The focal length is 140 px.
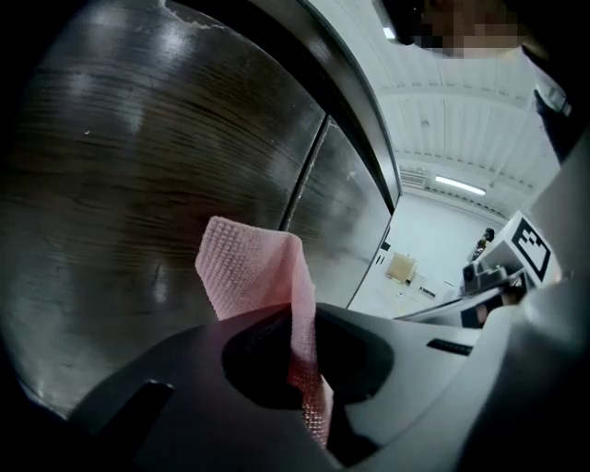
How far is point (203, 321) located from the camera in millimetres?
95

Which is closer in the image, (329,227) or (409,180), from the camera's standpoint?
(329,227)

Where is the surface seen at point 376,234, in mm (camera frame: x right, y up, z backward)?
(199, 2, -323)

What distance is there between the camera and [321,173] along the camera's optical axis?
0.123m

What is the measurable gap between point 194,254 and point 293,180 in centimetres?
9.1

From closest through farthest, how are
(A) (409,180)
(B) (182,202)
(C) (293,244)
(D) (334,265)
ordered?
1. (B) (182,202)
2. (C) (293,244)
3. (D) (334,265)
4. (A) (409,180)

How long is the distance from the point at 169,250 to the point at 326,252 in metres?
0.166

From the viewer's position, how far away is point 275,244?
0.104 meters

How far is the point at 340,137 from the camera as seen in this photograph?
0.398 ft

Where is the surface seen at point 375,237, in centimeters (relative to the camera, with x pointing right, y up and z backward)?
(19.8, -0.5, -32.5)

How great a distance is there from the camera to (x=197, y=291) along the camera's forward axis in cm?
8.5

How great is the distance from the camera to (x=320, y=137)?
105mm

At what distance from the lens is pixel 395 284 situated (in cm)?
254.9

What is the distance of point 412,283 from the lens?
2922mm

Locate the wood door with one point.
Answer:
(129, 156)

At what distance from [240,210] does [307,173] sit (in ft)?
0.209

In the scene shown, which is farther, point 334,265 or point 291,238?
point 334,265

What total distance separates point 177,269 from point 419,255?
455.3cm
